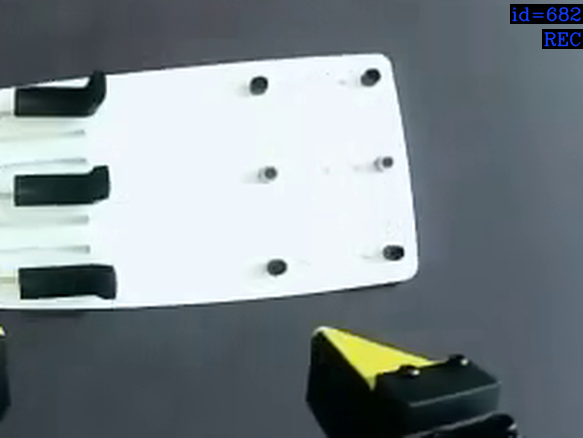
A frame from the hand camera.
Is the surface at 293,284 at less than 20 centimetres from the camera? No
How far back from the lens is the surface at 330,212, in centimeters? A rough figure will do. 32 centimetres
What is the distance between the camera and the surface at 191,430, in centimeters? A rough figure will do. 30 centimetres
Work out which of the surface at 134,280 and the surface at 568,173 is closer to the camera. The surface at 134,280
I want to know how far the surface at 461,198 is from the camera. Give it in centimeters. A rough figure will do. 34 centimetres
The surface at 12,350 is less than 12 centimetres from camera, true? No
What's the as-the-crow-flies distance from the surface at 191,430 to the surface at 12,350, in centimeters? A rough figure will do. 14 centimetres
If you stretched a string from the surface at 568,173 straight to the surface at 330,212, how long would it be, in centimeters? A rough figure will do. 22 centimetres
